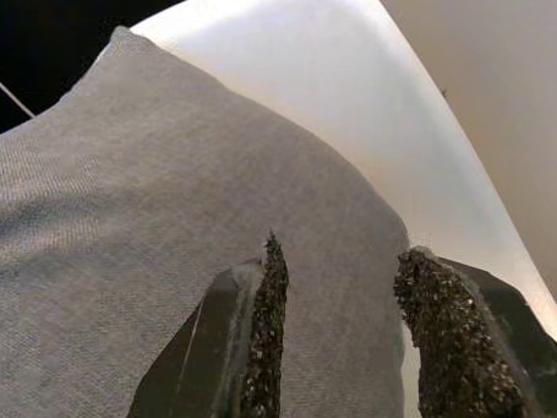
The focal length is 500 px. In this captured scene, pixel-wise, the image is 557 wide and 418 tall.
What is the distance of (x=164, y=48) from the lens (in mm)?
428

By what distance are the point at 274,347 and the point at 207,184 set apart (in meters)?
0.172

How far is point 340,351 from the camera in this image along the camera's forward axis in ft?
0.737

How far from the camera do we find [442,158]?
1.401 feet

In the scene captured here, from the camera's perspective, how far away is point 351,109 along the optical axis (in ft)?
1.424

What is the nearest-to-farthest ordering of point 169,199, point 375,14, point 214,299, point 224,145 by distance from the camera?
point 214,299 → point 169,199 → point 224,145 → point 375,14

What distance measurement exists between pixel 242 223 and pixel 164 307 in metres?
0.063

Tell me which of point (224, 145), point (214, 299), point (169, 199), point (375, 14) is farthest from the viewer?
point (375, 14)

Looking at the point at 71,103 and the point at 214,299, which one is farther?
the point at 71,103

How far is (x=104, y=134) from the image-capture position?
259mm

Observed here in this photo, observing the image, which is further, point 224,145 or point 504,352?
point 224,145

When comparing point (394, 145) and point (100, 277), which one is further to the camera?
point (394, 145)

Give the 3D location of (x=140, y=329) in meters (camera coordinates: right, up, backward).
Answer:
(-0.050, -0.044, -0.182)

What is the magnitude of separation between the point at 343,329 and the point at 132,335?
100 mm

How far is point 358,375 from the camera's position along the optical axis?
220mm

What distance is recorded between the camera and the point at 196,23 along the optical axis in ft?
1.398

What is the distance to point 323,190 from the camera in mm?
292

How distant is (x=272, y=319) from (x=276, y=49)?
37.4 centimetres

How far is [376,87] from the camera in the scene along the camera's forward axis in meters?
0.421

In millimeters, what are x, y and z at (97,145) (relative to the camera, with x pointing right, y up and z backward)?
(-88, 31, -247)

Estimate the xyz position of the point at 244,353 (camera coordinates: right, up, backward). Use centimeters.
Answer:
(-0.5, -2.1, -7.1)

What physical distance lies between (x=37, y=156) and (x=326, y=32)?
0.269 meters
